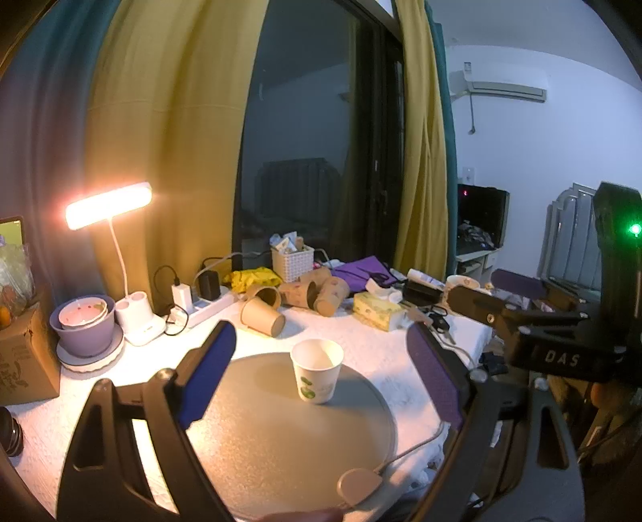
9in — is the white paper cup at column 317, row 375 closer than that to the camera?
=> nope
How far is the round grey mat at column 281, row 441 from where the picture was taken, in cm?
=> 25
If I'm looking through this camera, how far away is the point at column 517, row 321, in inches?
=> 4
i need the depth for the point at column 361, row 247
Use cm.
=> 132
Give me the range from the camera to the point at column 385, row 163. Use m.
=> 1.17
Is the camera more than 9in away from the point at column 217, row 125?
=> yep
